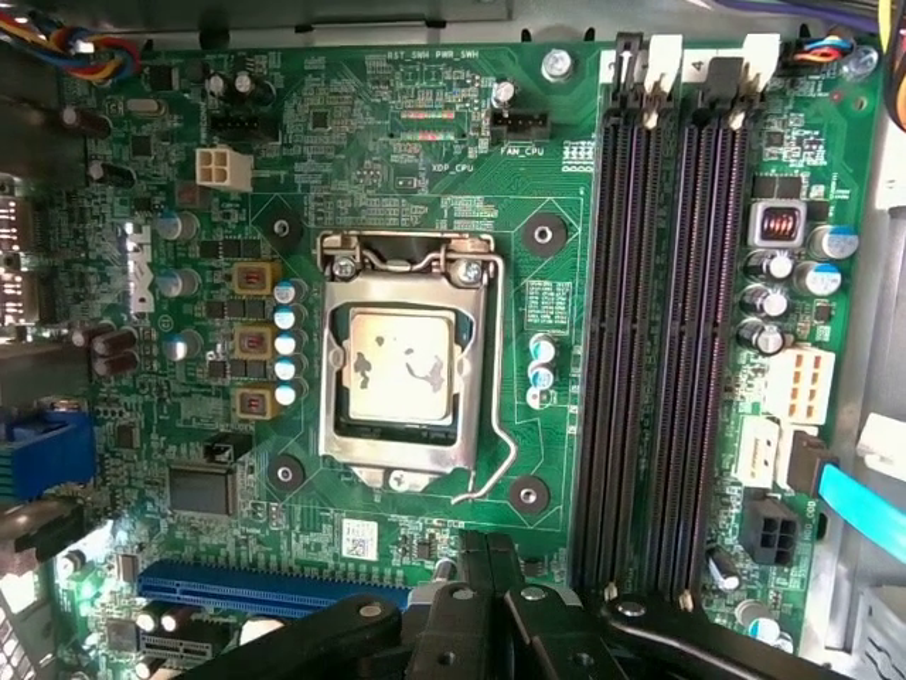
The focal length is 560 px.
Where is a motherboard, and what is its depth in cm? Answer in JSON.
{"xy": [394, 298], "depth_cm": 15.2}
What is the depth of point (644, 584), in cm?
15.4
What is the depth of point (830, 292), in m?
0.135
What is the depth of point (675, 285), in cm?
14.1
